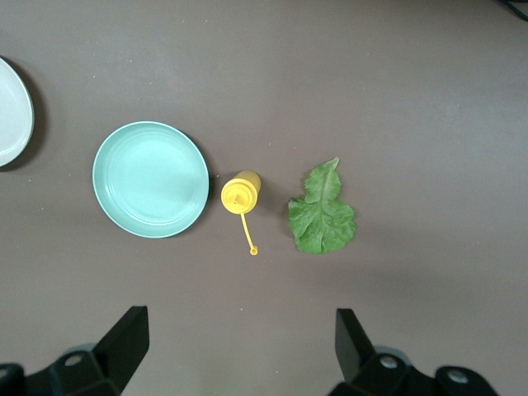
Query: To widen the gap from the yellow squeeze bottle, which vertical direction should the gripper move in the picture?
Result: Down
Query: As seen in the frame, on which horizontal side of the leaf are the fingertips?
Result: Left
Query: Keeping the gripper fixed, which way in the image must the mint-green plate at (151, 176) be moved to line up with it: left or right?
Result: Right
Query: Based on the image, should the gripper go left or right to retreat from the yellow squeeze bottle?
Result: Right
